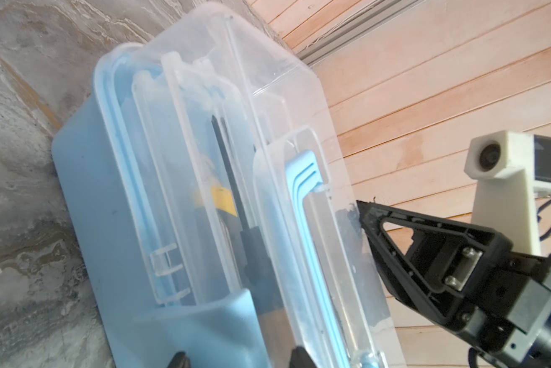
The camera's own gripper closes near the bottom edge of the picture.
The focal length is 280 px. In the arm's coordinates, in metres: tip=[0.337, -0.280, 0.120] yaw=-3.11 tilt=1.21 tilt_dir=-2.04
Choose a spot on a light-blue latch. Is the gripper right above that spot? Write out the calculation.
Light-blue latch: pixel (219, 326)
Spot straight below the gripper: (237, 367)
Offset right in the picture ≈ -0.012 m
Offset up in the picture ≈ 0.010 m
Picture right, in the arm's axes = (cos(yaw), sin(yaw)) = (cos(-3.11), sin(-3.11)) = (-1.000, -0.032)
Picture up, in the arm's axes = (-sin(yaw), cos(yaw)) = (0.032, -1.000)
Move = offset right · picture right + offset up · picture up = -0.012 · (-1.000, -0.032) + 0.010 · (0.032, -1.000) = (0.012, -0.010) m
New position = tip + move = (0.337, -0.280) + (0.012, -0.010) = (0.349, -0.290) m
Distance to move = √(0.012² + (-0.010)²) = 0.016 m
Lined up (within 0.02 m)? 0.016 < 0.02, so yes
